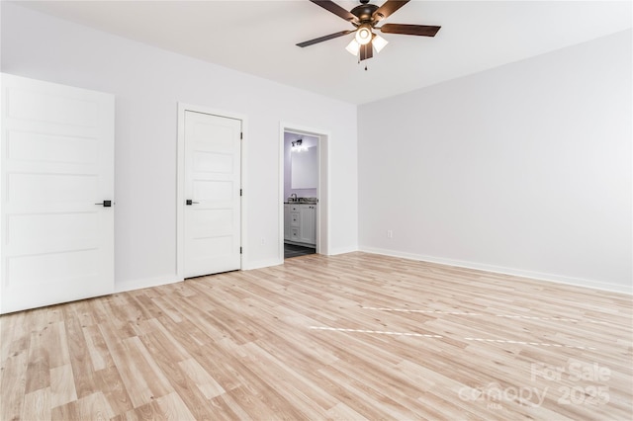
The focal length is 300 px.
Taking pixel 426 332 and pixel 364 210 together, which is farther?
pixel 364 210

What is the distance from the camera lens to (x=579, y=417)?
54.4 inches

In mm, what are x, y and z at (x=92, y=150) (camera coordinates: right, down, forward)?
(-2295, -613, 3031)

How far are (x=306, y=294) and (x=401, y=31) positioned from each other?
279 centimetres

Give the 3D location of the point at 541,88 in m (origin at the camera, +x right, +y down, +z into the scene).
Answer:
(2.87, -1.56, 3.78)

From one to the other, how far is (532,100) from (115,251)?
5.41m

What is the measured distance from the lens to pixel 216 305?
2863mm

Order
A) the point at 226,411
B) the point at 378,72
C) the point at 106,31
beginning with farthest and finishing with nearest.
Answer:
the point at 378,72 → the point at 106,31 → the point at 226,411

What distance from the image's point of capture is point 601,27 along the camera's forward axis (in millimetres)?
3160

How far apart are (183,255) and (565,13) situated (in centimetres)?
490

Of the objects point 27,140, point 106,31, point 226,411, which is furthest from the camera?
point 106,31

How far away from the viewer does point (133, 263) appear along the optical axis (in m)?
3.39

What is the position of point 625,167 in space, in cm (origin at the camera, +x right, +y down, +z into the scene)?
(339, -47, 325)

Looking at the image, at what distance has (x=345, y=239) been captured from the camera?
5.81 metres

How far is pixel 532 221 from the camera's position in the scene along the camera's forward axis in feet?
12.7

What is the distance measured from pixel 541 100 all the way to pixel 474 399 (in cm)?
390

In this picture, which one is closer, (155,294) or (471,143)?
(155,294)

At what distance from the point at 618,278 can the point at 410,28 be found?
352 centimetres

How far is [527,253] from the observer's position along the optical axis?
12.9 ft

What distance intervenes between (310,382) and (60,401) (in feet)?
4.13

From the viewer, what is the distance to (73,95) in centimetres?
293

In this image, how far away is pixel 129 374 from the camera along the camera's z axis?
1.72 meters

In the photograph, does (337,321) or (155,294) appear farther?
(155,294)
